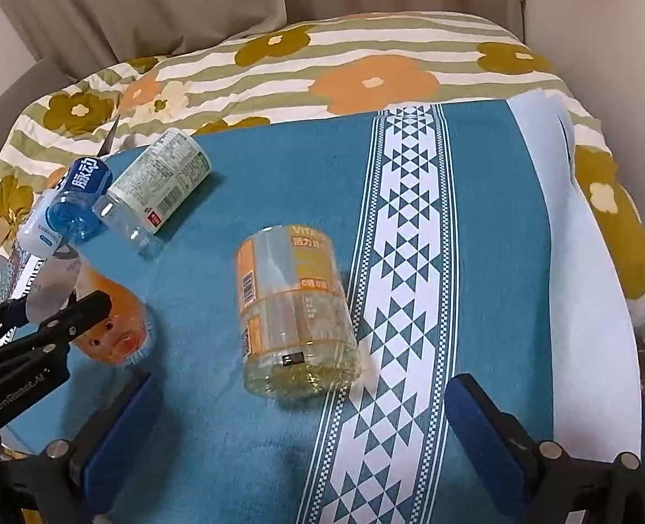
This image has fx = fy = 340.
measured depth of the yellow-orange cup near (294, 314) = 15.2 centimeters
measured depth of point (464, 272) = 20.5 centimeters
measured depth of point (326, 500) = 14.9 centimeters
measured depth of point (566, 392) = 11.5 centimeters
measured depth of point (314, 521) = 14.3 centimeters
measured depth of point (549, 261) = 19.0 centimeters
